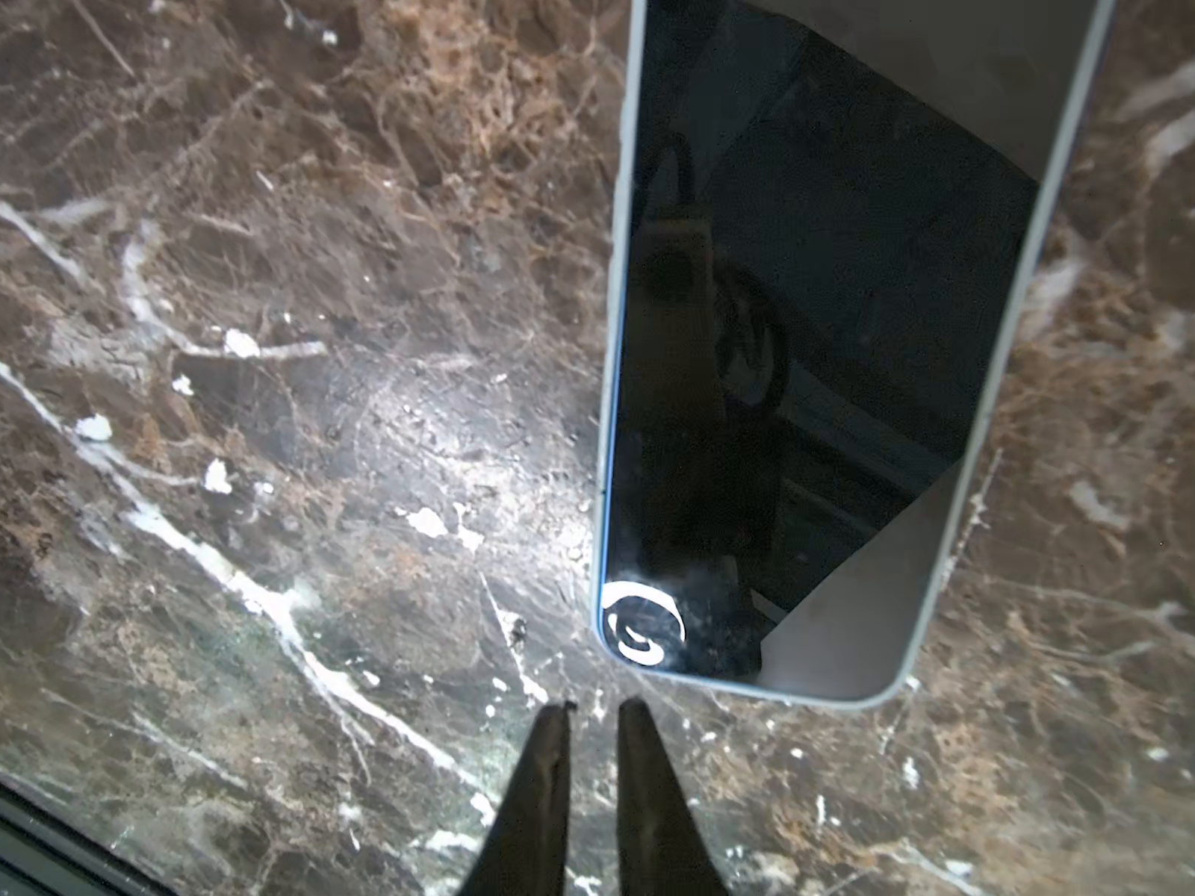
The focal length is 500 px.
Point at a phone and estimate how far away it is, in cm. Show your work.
Pixel: (850, 141)
Endpoints: (609, 319), (1006, 356)
Size in pixels = sqrt((1006 - 609)^2 + (356 - 319)^2) = 399 px
Actual size ≈ 7.8 cm
Distance = focal length * actual size / size in pixels = 500 * 7.8 / 399 = 9.8 cm
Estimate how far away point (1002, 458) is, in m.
0.110
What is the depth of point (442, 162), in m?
0.109
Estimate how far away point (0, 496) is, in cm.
15.8
